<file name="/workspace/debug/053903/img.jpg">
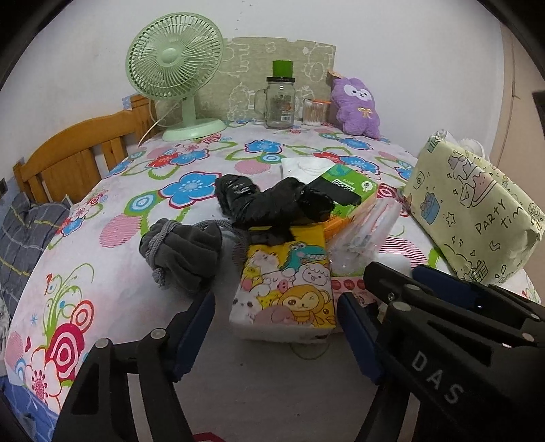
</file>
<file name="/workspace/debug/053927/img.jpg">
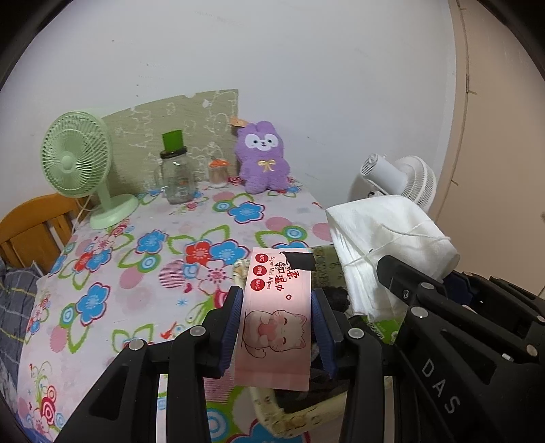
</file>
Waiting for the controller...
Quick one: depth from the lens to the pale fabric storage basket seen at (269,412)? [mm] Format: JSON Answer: {"estimate_mm": 96}
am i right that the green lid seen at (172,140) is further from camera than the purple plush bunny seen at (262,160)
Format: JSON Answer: {"estimate": false}
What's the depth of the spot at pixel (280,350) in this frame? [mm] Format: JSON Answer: {"estimate_mm": 98}
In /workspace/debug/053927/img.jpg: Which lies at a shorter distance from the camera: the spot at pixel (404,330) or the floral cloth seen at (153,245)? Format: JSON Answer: {"estimate": "spot at pixel (404,330)"}
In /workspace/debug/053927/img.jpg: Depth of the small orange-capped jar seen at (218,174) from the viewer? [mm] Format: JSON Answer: {"estimate_mm": 551}
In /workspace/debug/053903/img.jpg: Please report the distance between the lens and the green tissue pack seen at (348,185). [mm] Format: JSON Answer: {"estimate_mm": 175}
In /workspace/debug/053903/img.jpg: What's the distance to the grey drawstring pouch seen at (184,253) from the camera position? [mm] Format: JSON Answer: {"estimate_mm": 124}
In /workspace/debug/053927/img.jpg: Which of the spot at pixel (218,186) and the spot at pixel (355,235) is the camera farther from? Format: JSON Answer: {"estimate": "spot at pixel (218,186)"}
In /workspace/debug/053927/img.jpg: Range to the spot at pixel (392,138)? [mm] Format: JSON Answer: {"estimate_mm": 699}
